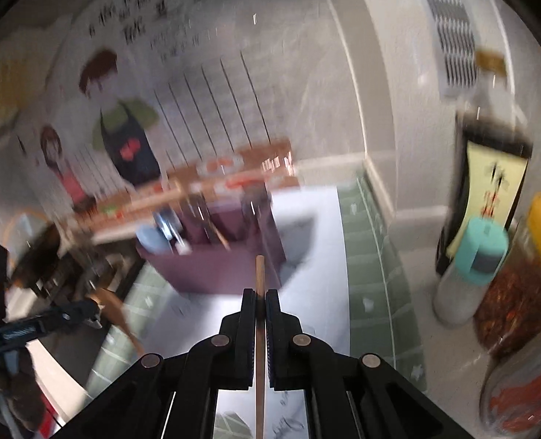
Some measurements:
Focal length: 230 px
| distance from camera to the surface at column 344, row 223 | 366 mm |
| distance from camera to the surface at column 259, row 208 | 271 mm |
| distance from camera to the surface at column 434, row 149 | 204 mm |
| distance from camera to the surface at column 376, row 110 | 267 mm |
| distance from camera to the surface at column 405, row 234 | 269 mm |
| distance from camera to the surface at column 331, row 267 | 304 mm |
